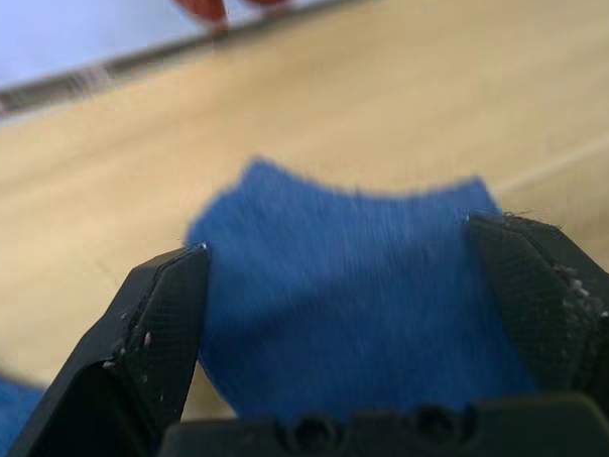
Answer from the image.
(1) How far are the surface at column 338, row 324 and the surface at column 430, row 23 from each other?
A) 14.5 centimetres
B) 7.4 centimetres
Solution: A)
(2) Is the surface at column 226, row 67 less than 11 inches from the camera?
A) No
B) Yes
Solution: B)
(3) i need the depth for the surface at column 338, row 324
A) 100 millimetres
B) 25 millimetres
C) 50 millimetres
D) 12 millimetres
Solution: A)
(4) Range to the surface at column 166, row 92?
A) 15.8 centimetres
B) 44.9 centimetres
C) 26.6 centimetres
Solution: A)
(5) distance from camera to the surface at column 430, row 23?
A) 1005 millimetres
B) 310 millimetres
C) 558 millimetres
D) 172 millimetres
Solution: D)
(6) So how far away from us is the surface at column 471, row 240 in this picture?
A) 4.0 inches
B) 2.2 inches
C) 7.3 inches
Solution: A)
